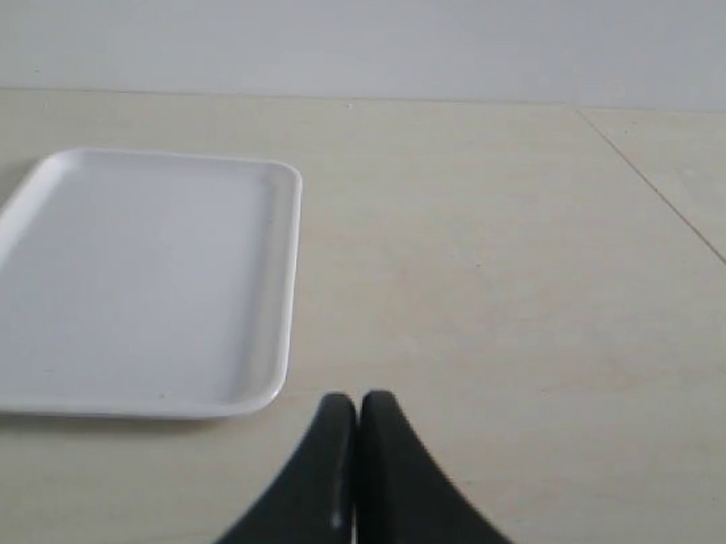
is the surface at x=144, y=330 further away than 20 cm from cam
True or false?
true
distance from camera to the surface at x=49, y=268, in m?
0.416 m
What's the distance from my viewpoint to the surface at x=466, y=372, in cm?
37.9 cm
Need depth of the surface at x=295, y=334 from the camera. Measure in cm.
39.1 cm
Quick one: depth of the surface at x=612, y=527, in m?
0.309 m
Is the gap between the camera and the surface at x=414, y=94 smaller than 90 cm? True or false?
true
